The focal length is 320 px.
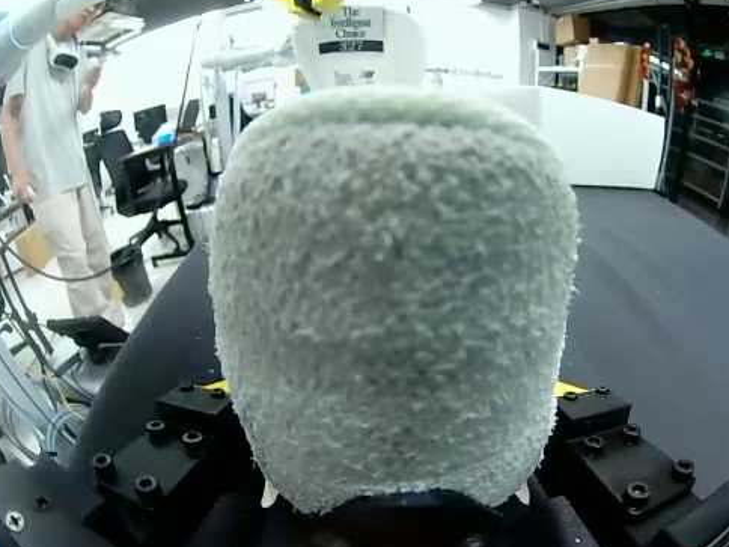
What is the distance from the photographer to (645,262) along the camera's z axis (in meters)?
0.201

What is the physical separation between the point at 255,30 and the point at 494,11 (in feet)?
11.706

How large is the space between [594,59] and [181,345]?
12.971 ft

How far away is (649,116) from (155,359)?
690 mm

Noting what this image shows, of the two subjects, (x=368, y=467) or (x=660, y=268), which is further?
(x=660, y=268)

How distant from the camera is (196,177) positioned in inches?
84.51

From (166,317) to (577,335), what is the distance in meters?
0.258

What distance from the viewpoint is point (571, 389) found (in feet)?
0.257

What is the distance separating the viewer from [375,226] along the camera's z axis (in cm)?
4.2

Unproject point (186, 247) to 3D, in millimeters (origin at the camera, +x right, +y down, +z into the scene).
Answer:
(-1188, -156, 1876)

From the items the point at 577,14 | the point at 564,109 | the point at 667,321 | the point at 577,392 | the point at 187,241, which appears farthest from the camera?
the point at 577,14

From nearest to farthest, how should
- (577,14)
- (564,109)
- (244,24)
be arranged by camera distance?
(564,109)
(244,24)
(577,14)

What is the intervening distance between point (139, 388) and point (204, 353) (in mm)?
46

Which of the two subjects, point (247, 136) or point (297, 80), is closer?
point (247, 136)

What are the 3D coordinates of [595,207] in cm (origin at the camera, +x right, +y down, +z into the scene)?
(28.8, -8.2, 31.7)

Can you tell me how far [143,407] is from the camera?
124 mm

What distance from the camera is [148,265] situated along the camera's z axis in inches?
72.84

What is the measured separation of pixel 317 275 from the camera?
45mm

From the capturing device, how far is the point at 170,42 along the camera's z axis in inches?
114.65

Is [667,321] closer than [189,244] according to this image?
Yes

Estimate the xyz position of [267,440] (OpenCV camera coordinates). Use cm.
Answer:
(-2.0, 3.4, 5.7)

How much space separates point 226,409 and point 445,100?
85mm

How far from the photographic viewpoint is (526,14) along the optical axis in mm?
3151
